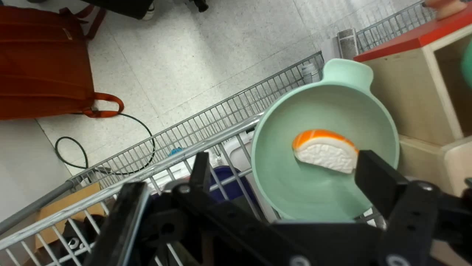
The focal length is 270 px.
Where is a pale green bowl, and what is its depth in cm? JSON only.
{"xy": [283, 188], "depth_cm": 25.0}
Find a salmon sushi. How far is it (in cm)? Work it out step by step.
Position in the image: (326, 154)
Opposite edges: (321, 166), (330, 131)
Span in the image = sqrt((330 - 321)^2 + (166 - 131)^2) = 36 px
True span: about 3.3 cm
Distance = focal length * true span / span in the image = 270 * 3.3 / 36 = 24.8 cm
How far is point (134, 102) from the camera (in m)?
0.96
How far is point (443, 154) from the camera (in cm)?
16.0
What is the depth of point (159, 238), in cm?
11.3
